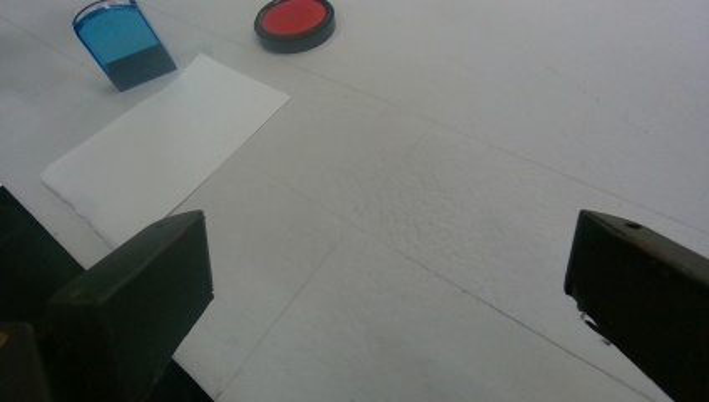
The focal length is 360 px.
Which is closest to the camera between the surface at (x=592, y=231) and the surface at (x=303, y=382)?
The surface at (x=592, y=231).

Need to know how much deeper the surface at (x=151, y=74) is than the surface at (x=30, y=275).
8.1 cm.

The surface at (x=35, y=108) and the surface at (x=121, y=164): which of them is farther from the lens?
The surface at (x=35, y=108).

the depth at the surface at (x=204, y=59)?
30.4 cm.

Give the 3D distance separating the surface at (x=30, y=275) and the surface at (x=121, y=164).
8.4 cm.

